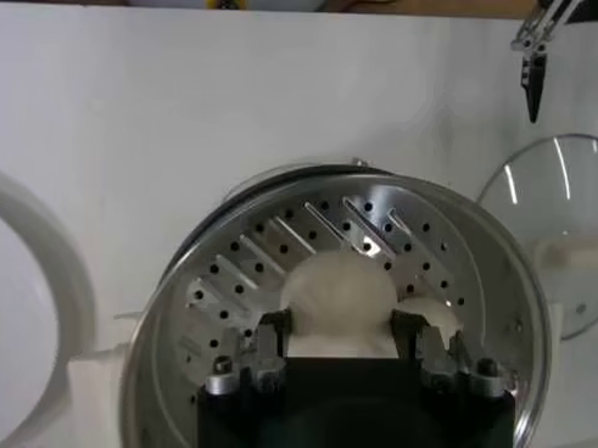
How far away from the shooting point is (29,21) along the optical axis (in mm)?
381

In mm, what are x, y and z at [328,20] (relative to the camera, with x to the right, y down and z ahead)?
(32, -218, 424)

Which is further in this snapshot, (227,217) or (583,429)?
(583,429)

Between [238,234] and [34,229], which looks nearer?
[238,234]

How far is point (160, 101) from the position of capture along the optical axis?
0.411m

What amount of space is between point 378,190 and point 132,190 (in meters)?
0.260

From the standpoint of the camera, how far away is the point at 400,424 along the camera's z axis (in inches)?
4.84

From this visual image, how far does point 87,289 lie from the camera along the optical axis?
0.433m

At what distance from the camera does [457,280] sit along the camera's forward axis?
33.6cm

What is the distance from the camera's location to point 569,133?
493mm

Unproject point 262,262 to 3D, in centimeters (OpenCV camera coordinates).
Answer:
(-2.7, 2.9, 30.6)

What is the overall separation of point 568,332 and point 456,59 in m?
0.415

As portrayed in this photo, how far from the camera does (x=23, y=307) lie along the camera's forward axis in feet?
1.355

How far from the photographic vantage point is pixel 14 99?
0.390m

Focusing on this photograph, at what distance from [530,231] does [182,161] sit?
44.4 centimetres

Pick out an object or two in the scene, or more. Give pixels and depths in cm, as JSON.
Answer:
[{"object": "tray", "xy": [244, 263], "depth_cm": 30.4}]

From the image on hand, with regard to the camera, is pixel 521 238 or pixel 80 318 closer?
pixel 80 318

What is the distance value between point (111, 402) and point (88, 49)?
32.3 centimetres
